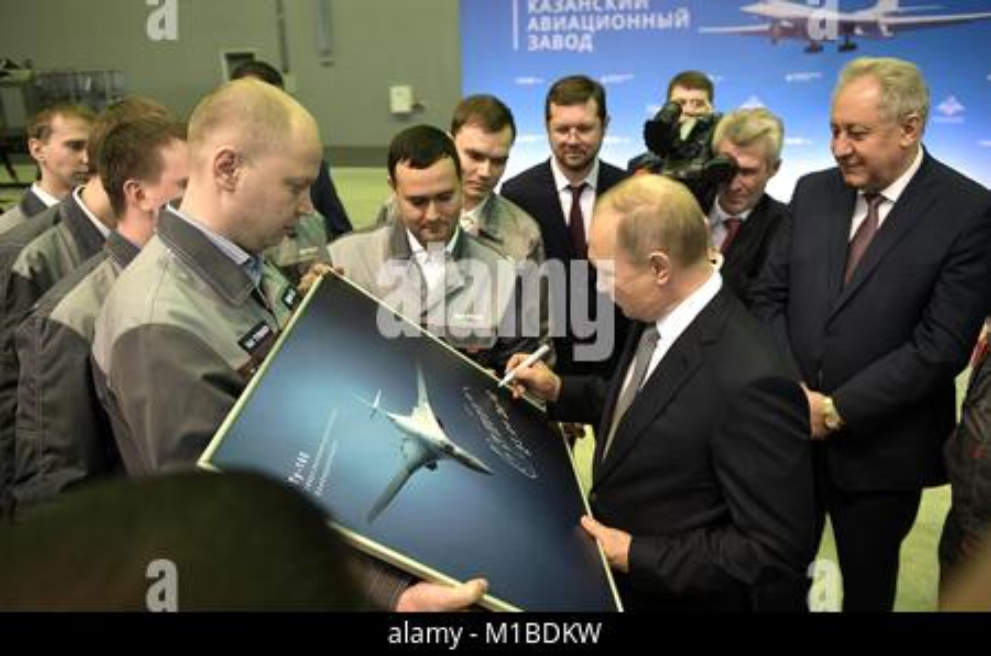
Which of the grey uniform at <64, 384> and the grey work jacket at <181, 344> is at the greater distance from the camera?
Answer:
The more distant is the grey uniform.
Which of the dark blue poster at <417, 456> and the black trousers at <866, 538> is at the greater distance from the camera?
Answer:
The more distant is the black trousers.
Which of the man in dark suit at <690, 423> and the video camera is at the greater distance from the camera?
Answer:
The more distant is the video camera.
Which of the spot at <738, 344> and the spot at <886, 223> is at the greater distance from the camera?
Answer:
The more distant is the spot at <886, 223>.
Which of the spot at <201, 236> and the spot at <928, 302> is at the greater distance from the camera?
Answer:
The more distant is the spot at <928, 302>.
